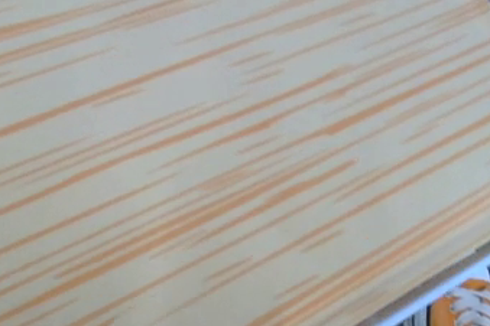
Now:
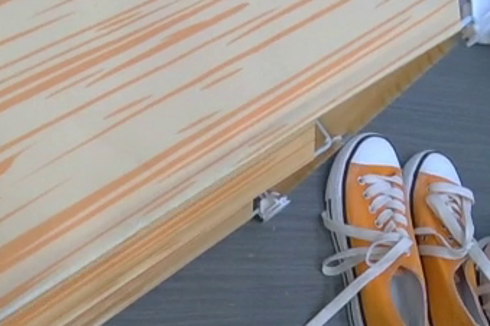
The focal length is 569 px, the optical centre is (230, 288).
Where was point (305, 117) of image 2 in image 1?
[408, 283]
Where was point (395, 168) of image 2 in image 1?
[485, 281]
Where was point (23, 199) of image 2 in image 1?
out of view
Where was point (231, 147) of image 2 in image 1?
[328, 315]
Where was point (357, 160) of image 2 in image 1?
hidden
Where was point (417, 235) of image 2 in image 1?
out of view
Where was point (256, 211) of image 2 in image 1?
hidden
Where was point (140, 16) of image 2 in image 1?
[248, 175]
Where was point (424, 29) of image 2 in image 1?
out of view
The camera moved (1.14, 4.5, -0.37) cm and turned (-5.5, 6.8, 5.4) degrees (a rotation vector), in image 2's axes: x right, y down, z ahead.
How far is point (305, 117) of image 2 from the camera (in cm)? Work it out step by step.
Match in image 1: (408, 283)
Lens distortion: small
Without the rotation = (408, 283) rotated by (5.5, -6.8, -5.4) degrees = (333, 216)
Disparity in y = 216 − 117 = 99 px
Pixels from centre = 216 − 288 = -72 px
Depth = (focal length × move down − pixels from centre × move ahead) / disparity = (569 × 4.5 − (-72) × (-0.37)) / 99 = (2560.5 − 26.64) / 99 = 2533.86 / 99 = 25.6 cm
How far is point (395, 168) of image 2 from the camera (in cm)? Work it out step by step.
Match in image 1: (485, 281)
Lens distortion: small
Without the rotation = (485, 281) rotated by (5.5, -6.8, -5.4) degrees = (405, 208)
Disparity in y = 208 − 168 = 40 px
Pixels from centre = 208 − 288 = -80 px
Depth = (focal length × move down − pixels from centre × move ahead) / disparity = (569 × 4.5 − (-80) × (-0.37)) / 40 = (2560.5 − 29.6) / 40 = 2530.9 / 40 = 63.3 cm
